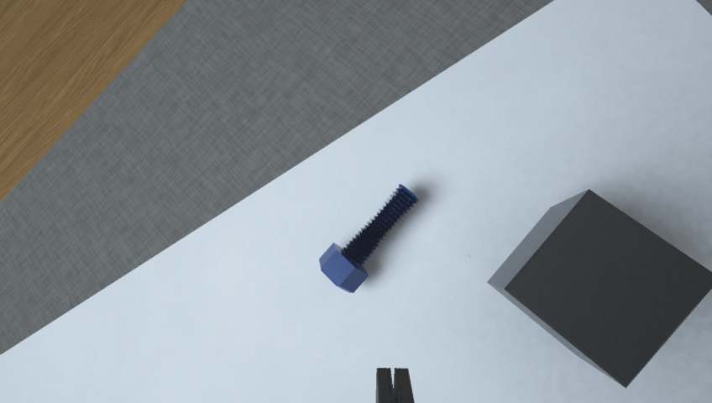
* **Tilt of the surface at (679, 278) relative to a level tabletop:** 0 deg
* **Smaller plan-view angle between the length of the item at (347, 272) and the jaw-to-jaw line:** 48 deg
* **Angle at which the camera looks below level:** 75 deg
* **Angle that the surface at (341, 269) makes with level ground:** 0 deg
